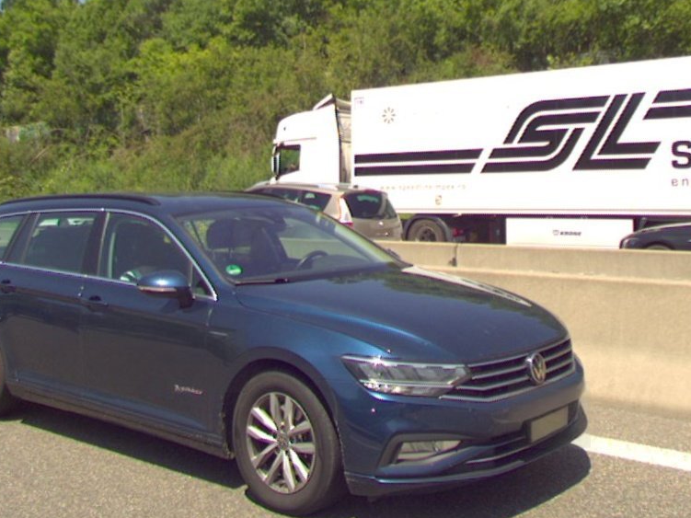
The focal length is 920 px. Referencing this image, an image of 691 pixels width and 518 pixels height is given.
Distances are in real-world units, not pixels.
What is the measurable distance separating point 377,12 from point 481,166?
1244 inches

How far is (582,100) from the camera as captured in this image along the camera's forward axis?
59.8ft

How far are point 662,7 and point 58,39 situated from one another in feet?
167

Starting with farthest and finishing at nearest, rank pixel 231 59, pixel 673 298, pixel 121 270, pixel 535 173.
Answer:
pixel 231 59 > pixel 535 173 > pixel 673 298 > pixel 121 270

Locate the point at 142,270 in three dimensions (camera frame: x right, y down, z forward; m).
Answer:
(-1.17, 0.06, 5.27)

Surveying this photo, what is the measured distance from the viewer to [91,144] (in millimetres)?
60976

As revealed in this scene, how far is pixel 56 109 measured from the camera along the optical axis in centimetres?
6138

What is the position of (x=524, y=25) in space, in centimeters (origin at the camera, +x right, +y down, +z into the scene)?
(886, -1133, 4504)

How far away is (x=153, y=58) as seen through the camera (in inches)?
2282

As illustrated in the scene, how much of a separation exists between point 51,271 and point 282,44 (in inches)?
2101

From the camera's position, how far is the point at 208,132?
5200 cm

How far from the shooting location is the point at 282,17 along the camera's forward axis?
5725 cm

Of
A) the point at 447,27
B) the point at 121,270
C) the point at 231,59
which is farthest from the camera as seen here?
the point at 231,59

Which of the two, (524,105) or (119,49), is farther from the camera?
(119,49)

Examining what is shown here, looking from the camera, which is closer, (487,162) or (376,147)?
(487,162)

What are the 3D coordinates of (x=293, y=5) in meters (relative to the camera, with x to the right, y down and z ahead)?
(-3.41, -15.95, 58.15)

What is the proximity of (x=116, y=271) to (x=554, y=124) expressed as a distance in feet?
48.5

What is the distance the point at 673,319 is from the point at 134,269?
11.2ft

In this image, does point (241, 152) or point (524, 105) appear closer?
point (524, 105)

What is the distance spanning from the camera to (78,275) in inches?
209

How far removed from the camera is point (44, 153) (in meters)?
63.3

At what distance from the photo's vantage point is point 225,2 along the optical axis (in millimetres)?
57750

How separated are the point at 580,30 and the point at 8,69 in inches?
1876
